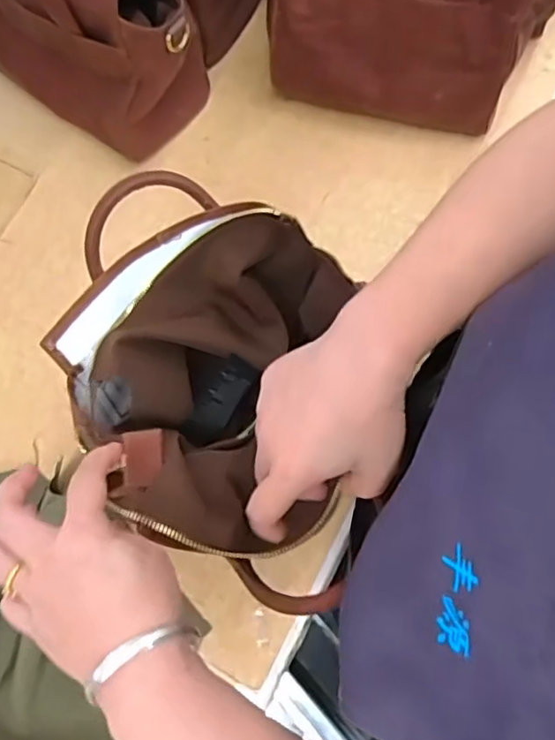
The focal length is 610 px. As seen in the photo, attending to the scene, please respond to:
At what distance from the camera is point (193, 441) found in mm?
467

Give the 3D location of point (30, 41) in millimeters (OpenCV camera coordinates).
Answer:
(-251, -334, 611)

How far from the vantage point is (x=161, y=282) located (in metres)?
0.46

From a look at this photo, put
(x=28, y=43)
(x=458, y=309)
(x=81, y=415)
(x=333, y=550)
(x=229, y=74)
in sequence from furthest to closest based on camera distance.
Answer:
(x=229, y=74) > (x=28, y=43) > (x=333, y=550) > (x=81, y=415) > (x=458, y=309)

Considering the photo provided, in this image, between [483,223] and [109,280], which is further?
[109,280]

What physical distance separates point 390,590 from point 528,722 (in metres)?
0.07

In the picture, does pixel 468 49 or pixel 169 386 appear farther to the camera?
pixel 468 49

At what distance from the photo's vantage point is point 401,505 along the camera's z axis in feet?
0.83

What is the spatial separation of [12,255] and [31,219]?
0.04m

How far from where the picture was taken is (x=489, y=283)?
1.016ft

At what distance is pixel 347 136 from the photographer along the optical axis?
0.65 meters

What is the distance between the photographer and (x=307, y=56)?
0.59 m

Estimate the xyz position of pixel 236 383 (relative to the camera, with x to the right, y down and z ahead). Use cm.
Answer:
(-3.1, 1.0, 46.1)

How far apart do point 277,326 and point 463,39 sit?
31.7 cm

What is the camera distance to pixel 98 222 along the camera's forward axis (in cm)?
42.1

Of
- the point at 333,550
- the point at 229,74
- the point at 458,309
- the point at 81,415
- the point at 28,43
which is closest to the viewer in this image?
the point at 458,309

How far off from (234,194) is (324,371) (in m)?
0.39

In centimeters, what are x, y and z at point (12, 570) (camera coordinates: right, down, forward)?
(-14.2, 10.7, 33.4)

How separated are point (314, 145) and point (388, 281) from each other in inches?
15.52

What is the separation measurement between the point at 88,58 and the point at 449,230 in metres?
0.44

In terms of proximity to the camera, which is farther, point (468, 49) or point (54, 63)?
point (54, 63)

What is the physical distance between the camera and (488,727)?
0.671 feet

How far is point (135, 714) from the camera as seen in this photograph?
280 millimetres
